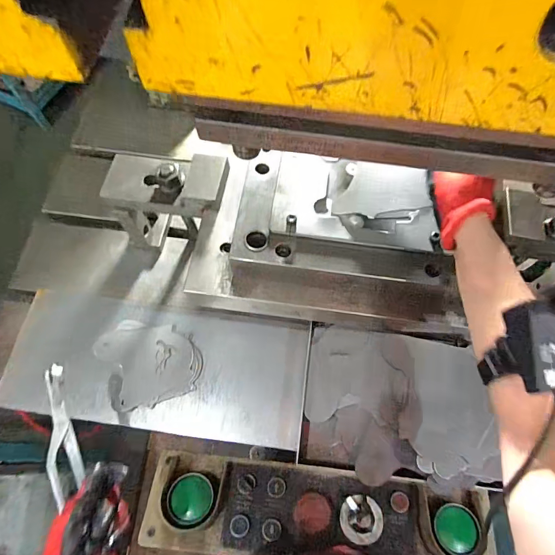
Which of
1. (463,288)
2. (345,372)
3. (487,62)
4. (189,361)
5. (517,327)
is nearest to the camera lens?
(487,62)

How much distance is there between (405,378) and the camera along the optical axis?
0.485 m

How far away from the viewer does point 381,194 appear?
48.6 centimetres

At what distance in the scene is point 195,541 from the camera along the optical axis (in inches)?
21.50

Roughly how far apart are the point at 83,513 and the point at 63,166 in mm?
642

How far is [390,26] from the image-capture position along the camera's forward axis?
11.5 cm

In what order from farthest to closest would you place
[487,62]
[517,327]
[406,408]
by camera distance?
1. [406,408]
2. [517,327]
3. [487,62]

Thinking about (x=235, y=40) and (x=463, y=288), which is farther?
(x=463, y=288)

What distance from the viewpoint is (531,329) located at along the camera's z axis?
0.885ft

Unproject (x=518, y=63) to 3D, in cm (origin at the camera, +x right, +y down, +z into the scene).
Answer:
(7.5, -6.6, 11.8)

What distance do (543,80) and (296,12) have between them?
8.1 centimetres

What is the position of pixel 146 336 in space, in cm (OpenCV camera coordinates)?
(-21.7, 10.0, 62.2)

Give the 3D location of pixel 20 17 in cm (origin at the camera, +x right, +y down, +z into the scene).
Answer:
(-8.2, -8.3, 13.1)

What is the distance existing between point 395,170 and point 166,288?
0.419 meters

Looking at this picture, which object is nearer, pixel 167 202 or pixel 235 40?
pixel 235 40

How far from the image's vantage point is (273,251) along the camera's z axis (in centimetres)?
46.6

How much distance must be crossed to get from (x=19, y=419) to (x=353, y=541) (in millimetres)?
795

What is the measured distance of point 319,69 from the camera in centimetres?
13.1

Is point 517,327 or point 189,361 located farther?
point 189,361

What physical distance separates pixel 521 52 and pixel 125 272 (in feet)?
2.178

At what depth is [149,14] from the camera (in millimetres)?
123

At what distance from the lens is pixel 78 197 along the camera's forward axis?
0.807m

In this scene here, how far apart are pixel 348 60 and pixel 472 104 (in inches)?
1.83
